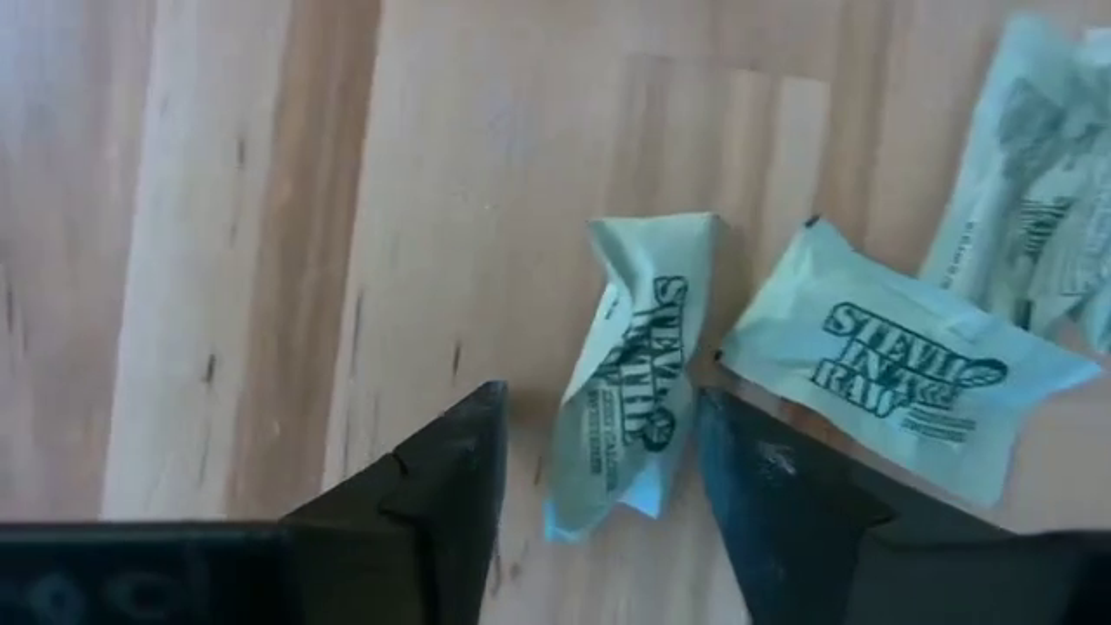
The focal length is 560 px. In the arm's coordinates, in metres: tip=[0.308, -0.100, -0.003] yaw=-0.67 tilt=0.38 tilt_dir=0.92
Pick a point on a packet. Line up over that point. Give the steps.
Packet: at (627, 408)
Where the gripper would land: (612, 415)
Gap right in the picture ≈ 0.002 m
Gap up in the picture ≈ 0.003 m
Picture right, in the arm's axes = (cos(yaw), sin(yaw)) = (cos(-0.67), sin(-0.67)) = (0.784, -0.621)
Picture up, in the arm's axes = (-sin(yaw), cos(yaw)) = (0.621, 0.784)
Move = gap right × picture right + gap up × picture up = 0.002 × (0.784, -0.621) + 0.003 × (0.621, 0.784) = (0.003, 0.001) m
New position = tip + move = (0.308, -0.100) + (0.003, 0.001) = (0.311, -0.099) m
Length of the move = √(0.003² + 0.001²) = 0.003 m
Lined up already (within 0.02 m)? 0.003 < 0.02, so yes
